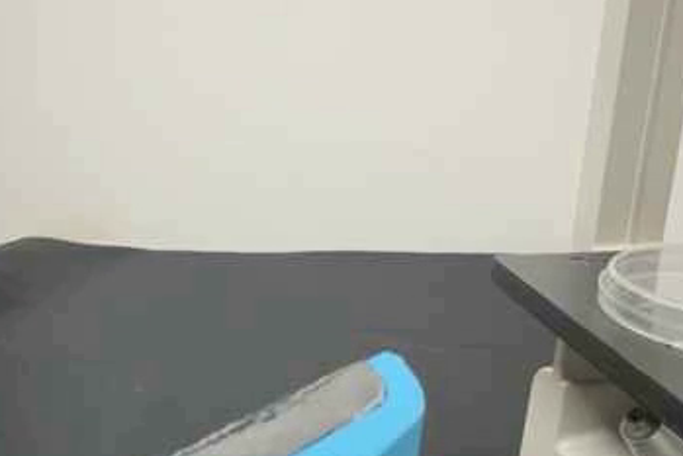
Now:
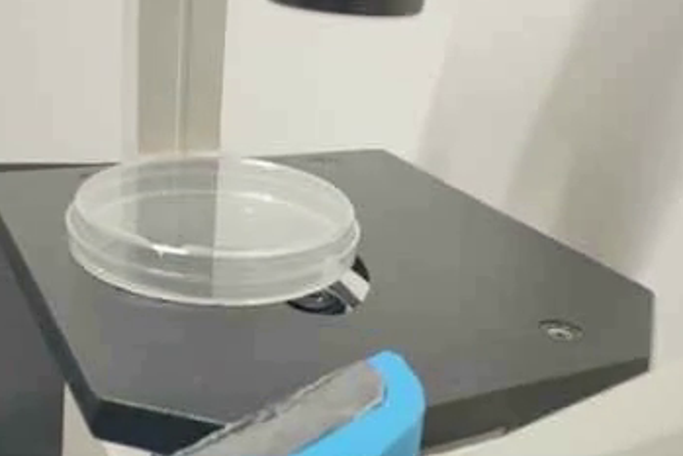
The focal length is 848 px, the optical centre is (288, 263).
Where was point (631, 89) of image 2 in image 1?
out of view
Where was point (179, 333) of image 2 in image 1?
out of view
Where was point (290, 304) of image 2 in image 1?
out of view
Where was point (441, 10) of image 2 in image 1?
out of view
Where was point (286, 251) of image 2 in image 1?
out of view
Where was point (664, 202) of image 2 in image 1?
out of view
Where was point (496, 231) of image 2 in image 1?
out of view
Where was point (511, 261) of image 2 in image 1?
out of view
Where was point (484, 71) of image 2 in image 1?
out of view
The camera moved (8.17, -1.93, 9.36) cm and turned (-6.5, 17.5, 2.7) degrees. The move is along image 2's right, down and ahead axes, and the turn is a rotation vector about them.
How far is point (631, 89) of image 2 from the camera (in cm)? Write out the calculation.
In image 1: out of view, so can't triangulate
Depth ≈ 33.0 cm
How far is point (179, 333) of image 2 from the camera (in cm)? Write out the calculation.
In image 1: out of view, so can't triangulate
Depth ≈ 21.8 cm
